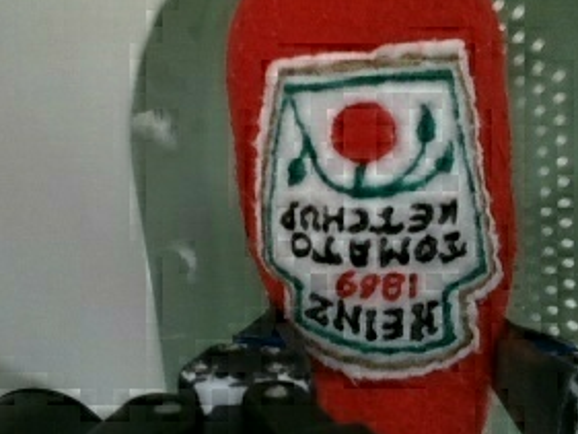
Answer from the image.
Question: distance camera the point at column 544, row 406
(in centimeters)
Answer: 13.4

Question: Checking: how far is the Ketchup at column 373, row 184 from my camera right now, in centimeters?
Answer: 15.6

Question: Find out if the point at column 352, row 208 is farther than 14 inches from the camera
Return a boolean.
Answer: False

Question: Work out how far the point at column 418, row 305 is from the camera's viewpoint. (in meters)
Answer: 0.160

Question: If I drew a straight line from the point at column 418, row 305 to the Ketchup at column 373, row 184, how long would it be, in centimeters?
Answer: 3.2

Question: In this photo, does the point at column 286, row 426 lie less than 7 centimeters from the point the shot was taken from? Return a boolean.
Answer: False

